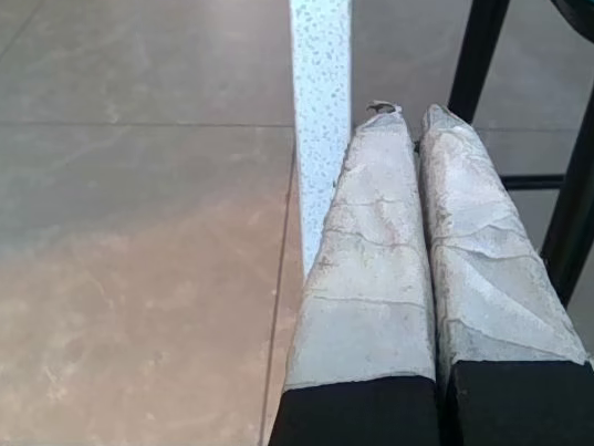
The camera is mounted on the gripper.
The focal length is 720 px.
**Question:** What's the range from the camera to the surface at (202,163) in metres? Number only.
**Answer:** 1.21

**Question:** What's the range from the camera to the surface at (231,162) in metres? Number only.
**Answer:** 1.21

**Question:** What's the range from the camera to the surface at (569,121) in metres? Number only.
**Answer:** 1.27

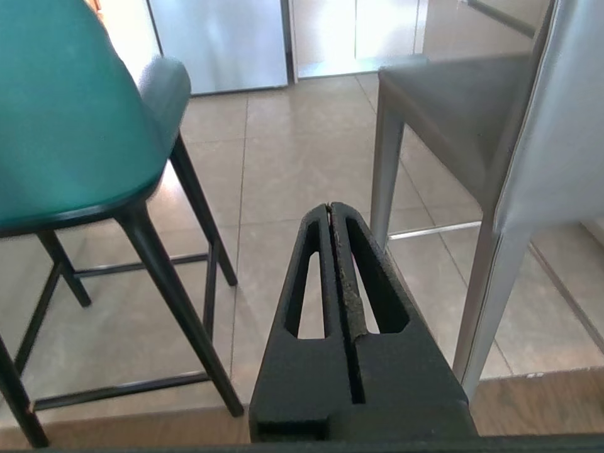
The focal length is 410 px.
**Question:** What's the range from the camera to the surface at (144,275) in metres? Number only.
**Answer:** 1.17

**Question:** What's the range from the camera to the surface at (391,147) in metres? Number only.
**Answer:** 0.79

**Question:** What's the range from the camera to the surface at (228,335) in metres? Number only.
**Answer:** 1.00

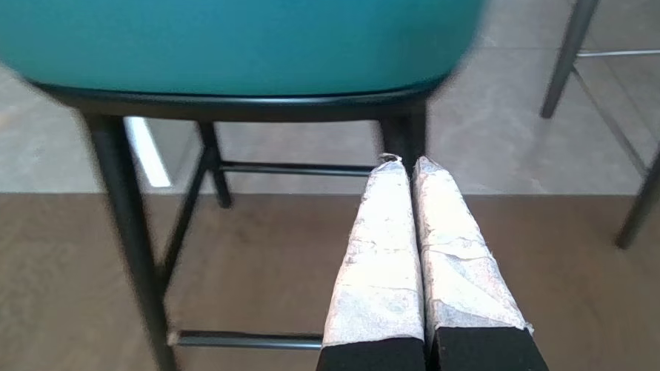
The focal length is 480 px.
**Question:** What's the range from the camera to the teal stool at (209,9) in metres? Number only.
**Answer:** 0.28

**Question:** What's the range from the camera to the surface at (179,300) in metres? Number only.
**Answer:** 0.89

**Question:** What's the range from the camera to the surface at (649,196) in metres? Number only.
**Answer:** 0.81

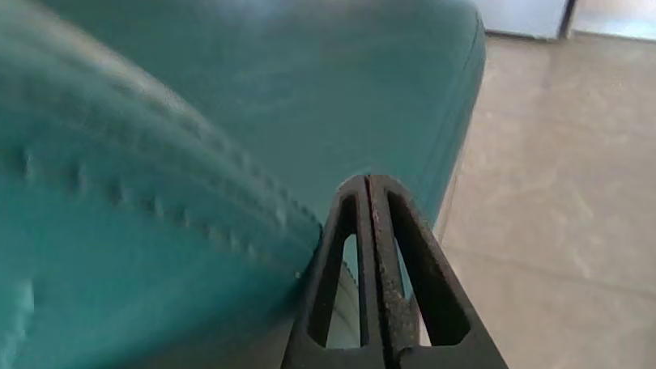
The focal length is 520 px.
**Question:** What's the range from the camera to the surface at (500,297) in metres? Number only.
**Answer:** 1.00

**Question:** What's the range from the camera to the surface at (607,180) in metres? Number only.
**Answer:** 1.29

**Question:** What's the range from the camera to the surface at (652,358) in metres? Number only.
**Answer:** 0.90

